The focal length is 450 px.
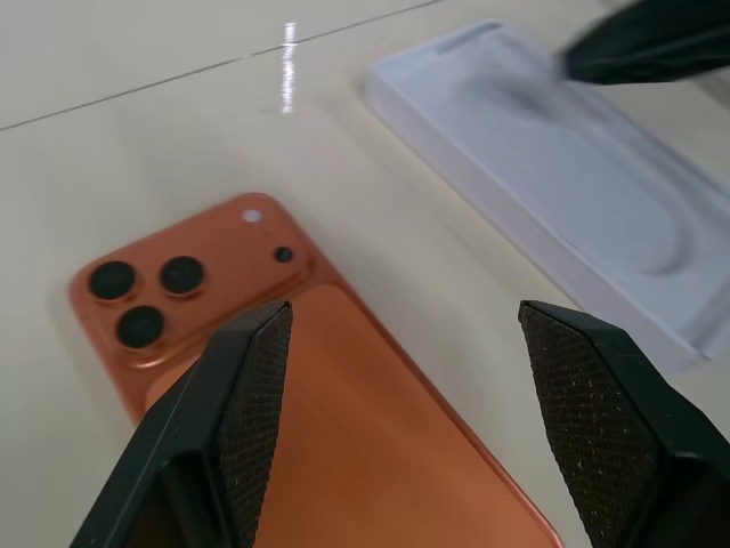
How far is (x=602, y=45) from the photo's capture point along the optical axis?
0.171m

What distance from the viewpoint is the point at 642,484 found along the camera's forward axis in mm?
59

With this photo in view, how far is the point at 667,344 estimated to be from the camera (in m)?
0.177

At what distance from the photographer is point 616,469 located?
6.4 cm

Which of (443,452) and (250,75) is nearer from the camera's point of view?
(443,452)

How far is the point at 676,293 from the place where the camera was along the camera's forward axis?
0.625 ft

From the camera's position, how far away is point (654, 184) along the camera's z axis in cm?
22.4

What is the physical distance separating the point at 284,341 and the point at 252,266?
0.055m

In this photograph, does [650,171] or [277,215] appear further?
[650,171]

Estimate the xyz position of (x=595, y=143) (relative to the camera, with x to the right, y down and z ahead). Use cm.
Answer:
(12.1, -7.0, 23.5)

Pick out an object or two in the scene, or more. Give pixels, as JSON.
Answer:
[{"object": "phone", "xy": [343, 378]}]

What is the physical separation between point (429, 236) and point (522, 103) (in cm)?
10.9

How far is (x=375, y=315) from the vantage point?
165 millimetres

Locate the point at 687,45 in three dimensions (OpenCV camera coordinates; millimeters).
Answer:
(111, -80, 154)

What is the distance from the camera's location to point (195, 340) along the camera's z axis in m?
0.138

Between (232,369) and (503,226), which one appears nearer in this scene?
(232,369)

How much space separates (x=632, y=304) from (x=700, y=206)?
0.086 m

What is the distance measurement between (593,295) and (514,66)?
5.81 inches
